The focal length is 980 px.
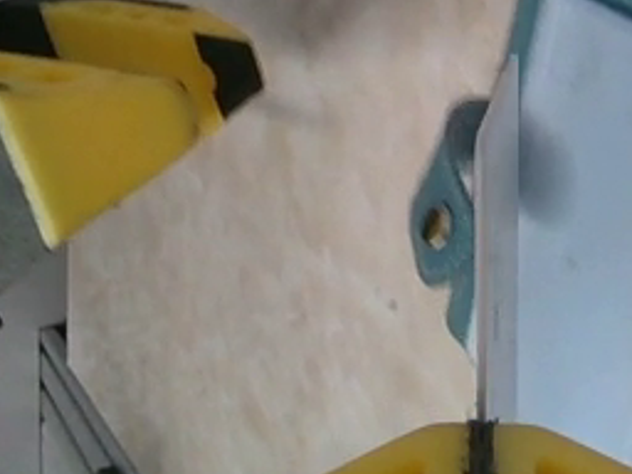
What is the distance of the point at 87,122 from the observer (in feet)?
0.694

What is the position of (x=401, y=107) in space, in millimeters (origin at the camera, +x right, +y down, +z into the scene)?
(24, -37, 277)

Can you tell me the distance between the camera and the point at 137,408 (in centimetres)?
56.4

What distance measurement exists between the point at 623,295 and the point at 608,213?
16 millimetres

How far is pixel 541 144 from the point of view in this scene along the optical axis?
0.204 metres

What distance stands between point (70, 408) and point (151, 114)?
54.5cm

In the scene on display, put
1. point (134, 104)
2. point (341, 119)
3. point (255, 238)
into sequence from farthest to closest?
point (255, 238) → point (341, 119) → point (134, 104)

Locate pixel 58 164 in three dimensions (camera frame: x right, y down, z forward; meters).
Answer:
(-0.052, -0.016, 0.211)

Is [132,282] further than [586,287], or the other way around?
[132,282]

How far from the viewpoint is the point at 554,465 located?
8.2cm

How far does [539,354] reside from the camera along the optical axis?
8.21 inches

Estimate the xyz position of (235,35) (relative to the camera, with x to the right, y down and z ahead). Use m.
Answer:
(-0.021, -0.052, 0.254)

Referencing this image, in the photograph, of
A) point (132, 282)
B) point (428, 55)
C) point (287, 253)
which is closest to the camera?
point (428, 55)

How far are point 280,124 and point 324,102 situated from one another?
1.47 inches

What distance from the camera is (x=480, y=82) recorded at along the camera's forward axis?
0.786 feet

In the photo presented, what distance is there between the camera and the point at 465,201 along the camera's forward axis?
7.95 inches

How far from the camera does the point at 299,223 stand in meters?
0.347

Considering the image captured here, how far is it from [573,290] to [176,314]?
0.314 metres

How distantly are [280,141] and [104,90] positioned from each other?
0.488ft

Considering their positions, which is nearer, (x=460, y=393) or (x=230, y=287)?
(x=460, y=393)

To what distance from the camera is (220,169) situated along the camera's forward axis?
41.6 cm

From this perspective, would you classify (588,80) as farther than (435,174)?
No

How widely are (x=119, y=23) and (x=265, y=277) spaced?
0.471ft
